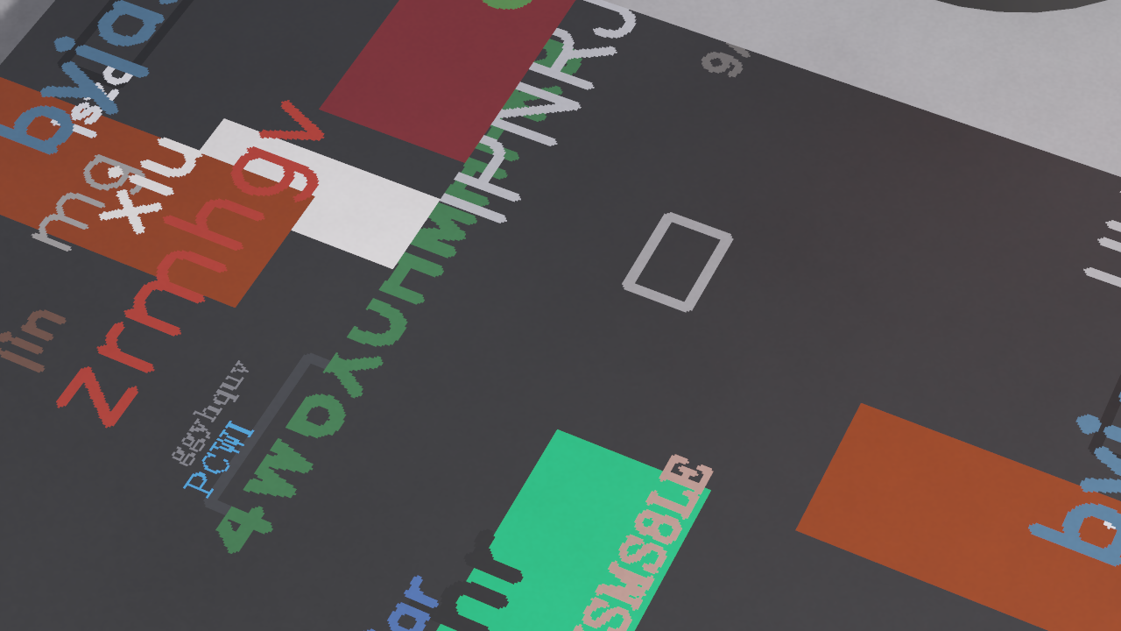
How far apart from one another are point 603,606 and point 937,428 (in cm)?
5.7

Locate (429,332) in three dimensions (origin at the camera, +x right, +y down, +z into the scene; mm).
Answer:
(-20, 3, 375)

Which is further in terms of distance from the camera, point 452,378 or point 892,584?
point 452,378

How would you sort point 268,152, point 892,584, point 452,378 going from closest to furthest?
point 892,584 < point 452,378 < point 268,152

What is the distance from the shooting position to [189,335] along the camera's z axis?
37.5 centimetres

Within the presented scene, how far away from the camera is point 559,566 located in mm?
350

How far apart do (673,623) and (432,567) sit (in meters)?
0.035

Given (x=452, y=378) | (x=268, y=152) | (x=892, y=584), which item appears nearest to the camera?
(x=892, y=584)

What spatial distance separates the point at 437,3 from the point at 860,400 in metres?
0.104

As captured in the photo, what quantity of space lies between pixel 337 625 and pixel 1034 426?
0.342ft

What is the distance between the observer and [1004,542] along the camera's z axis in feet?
1.151

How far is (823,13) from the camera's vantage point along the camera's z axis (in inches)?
16.87

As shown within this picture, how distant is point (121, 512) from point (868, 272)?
117 millimetres

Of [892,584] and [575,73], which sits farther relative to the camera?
[575,73]

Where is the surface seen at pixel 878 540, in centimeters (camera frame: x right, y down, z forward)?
(4.5, 3.1, 35.1)

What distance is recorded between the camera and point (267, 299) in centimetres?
37.9

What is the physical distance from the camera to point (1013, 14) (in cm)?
42.8

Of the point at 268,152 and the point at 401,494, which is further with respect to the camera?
the point at 268,152

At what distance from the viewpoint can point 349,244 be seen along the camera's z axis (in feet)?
1.265

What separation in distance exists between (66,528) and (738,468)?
9.6 cm

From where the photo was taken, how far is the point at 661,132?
399 millimetres

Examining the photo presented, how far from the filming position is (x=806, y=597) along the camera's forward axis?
1.135ft

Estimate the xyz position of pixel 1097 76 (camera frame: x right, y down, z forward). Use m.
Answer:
(0.089, -0.040, 0.419)
